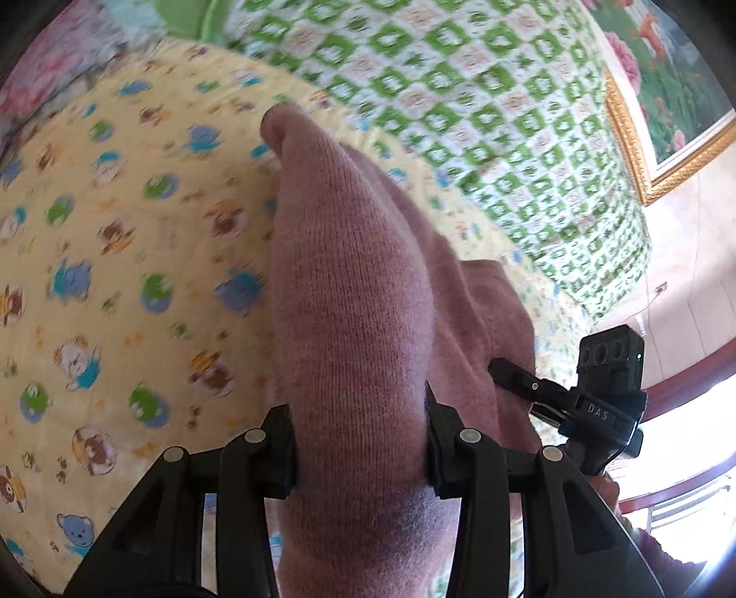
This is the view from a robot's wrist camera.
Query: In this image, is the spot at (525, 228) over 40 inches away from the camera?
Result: No.
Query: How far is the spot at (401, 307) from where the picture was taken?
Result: 3.7 inches.
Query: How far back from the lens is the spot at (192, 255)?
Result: 6.8 inches.
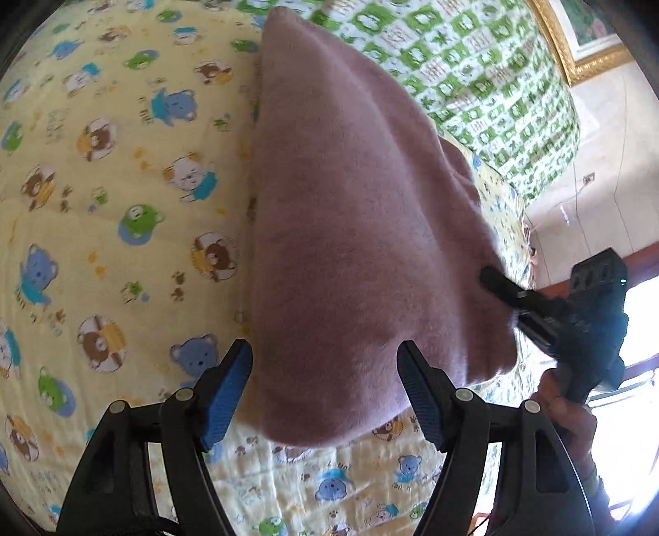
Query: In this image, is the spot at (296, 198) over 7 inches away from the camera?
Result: No.
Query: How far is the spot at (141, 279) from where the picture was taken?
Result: 4.1 inches.
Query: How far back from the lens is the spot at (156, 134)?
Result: 4.5 inches.
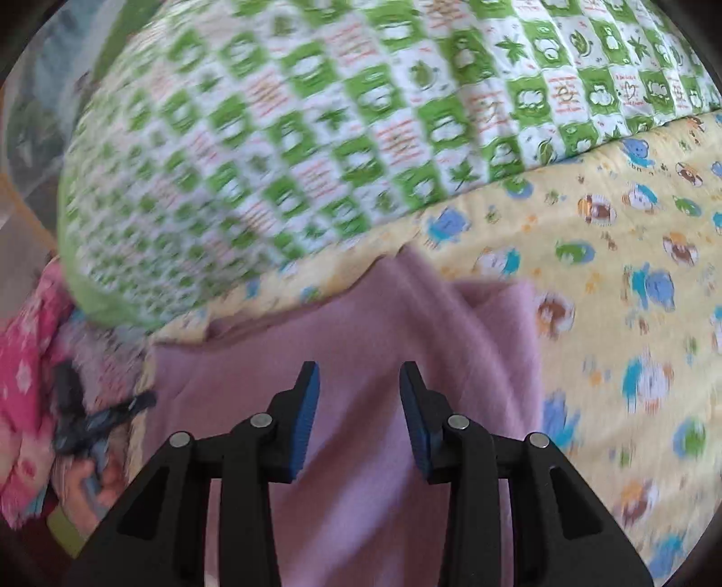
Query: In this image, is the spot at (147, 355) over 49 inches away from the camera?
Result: No.
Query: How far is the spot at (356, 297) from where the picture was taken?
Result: 8.6 inches.
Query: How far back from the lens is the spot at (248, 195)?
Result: 9.9 inches.
